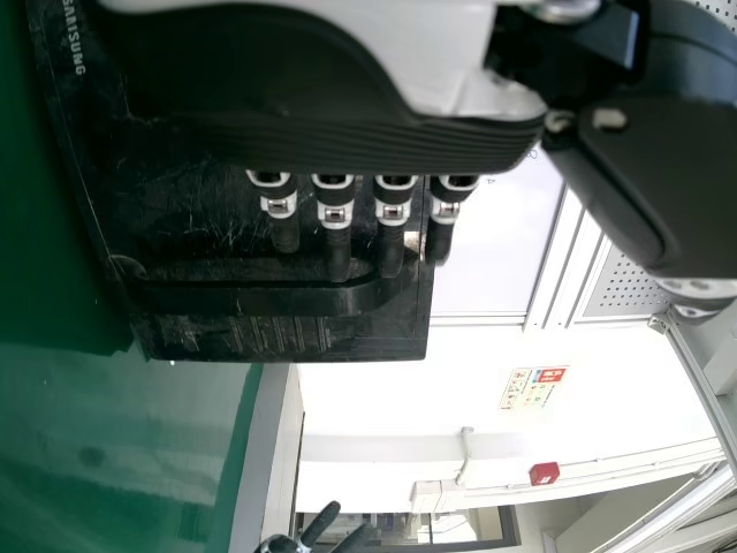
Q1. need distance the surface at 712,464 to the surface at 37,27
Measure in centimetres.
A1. It comes to 216.2 centimetres.

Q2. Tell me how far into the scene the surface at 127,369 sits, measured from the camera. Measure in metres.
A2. About 0.317 metres from the camera.

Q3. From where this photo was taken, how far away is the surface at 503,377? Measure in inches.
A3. I'd estimate 37.8 inches.

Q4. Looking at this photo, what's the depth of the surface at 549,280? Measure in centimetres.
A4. 72.1 centimetres from the camera.

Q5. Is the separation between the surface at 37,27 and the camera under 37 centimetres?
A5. Yes

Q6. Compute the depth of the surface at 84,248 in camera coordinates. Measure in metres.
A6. Looks like 0.261 metres.

